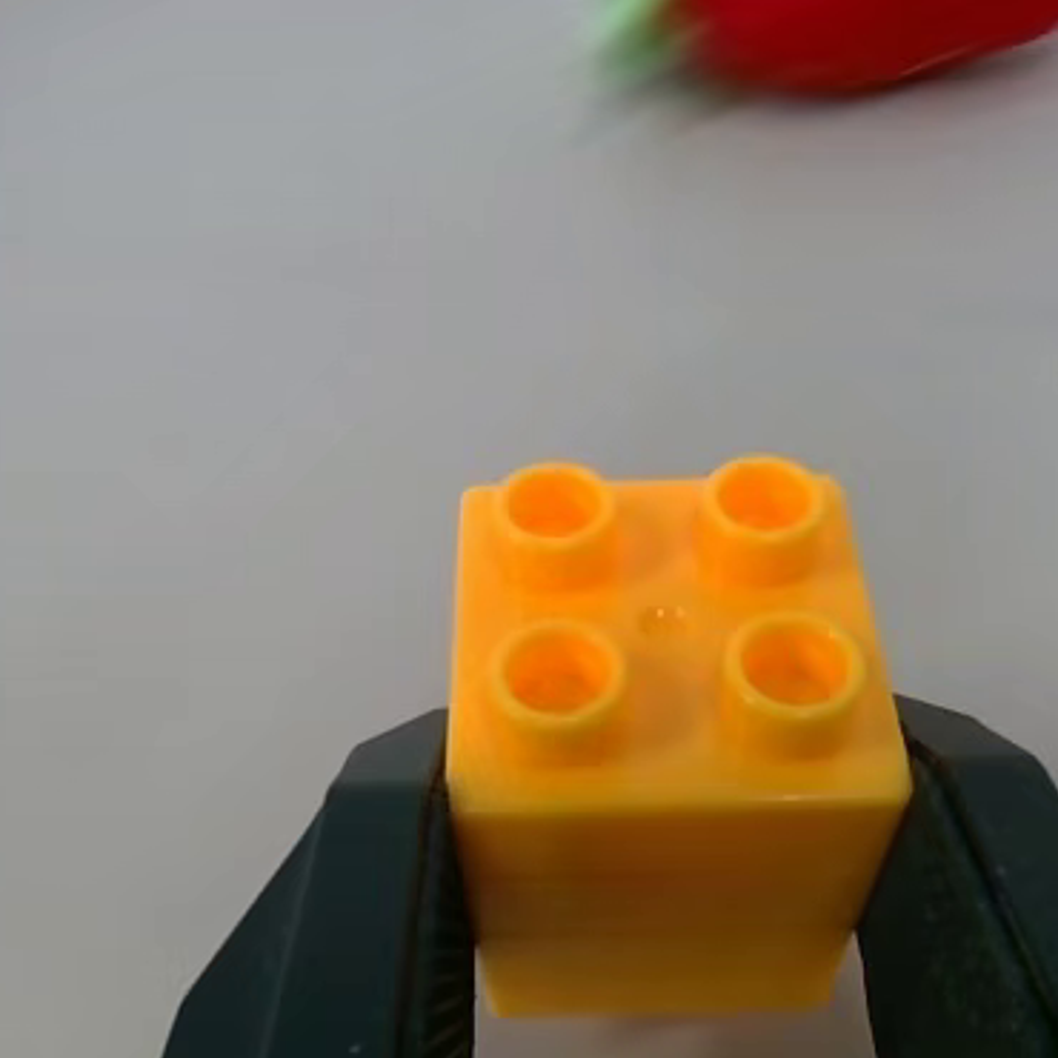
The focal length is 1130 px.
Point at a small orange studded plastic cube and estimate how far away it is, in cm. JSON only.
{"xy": [679, 773], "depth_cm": 7.6}
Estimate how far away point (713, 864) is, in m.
0.081
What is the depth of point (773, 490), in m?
0.089
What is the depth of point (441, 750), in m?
0.081
